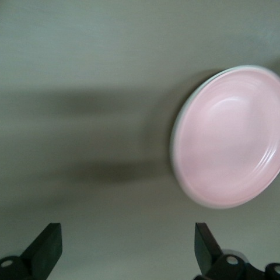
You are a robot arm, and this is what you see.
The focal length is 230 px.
State the distance between the gripper fingertips and the pink plate near <234, 137>. Give it in millimeters. -> about 228 mm
